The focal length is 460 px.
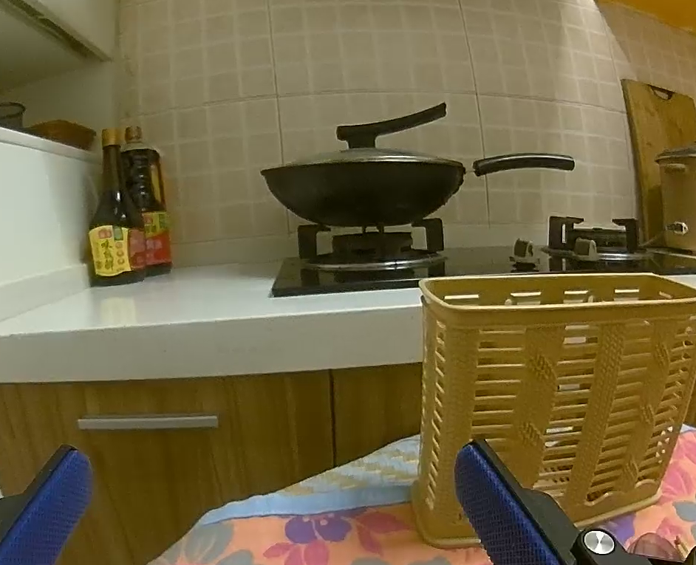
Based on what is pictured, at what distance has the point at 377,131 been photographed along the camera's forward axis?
2.247 ft

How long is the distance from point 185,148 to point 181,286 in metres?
0.434

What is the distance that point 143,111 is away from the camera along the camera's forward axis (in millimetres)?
877

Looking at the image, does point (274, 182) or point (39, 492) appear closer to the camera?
point (39, 492)

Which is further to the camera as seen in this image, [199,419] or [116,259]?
[116,259]

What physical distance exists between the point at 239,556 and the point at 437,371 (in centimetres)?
15.4

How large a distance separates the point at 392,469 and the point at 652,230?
1.048m

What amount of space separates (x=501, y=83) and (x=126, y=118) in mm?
855

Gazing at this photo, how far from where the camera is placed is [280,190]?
0.636m

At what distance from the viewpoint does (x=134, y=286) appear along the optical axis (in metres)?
0.661

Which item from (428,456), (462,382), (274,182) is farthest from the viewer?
(274,182)

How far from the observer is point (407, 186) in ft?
1.924

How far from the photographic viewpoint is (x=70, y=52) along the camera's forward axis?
731mm

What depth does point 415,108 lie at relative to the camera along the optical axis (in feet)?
3.109

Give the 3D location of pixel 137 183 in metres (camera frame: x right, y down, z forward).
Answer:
(-0.379, -0.190, 0.756)

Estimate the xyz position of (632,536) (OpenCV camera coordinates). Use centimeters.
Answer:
(19.0, 15.1, 21.3)

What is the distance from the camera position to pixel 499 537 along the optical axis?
8.2cm

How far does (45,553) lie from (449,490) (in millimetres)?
211

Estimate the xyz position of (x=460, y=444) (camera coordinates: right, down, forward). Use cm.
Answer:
(6.1, 8.2, 22.1)

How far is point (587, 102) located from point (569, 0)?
0.298 metres

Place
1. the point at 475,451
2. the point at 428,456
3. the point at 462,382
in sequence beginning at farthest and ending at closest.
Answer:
the point at 428,456 → the point at 462,382 → the point at 475,451

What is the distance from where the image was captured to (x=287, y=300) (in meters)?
0.442

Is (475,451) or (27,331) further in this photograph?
(27,331)
